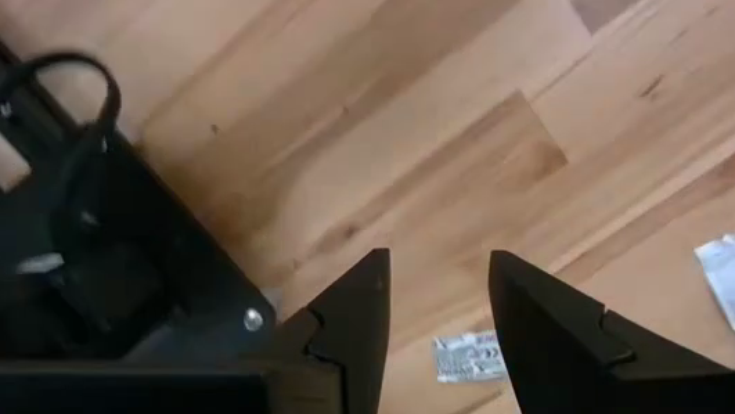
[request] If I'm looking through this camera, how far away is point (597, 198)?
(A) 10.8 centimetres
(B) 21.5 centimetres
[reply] (B) 21.5 centimetres
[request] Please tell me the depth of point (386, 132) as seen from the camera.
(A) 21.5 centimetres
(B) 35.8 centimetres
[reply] (A) 21.5 centimetres
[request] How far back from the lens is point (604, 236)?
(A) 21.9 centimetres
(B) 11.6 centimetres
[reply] (A) 21.9 centimetres
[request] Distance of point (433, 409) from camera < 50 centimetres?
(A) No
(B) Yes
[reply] (B) Yes
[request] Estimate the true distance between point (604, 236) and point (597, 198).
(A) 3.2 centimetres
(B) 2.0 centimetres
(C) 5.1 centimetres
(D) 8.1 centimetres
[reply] (B) 2.0 centimetres
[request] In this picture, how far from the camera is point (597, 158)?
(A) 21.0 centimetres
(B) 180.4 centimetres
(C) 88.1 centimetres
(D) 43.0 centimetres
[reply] (A) 21.0 centimetres
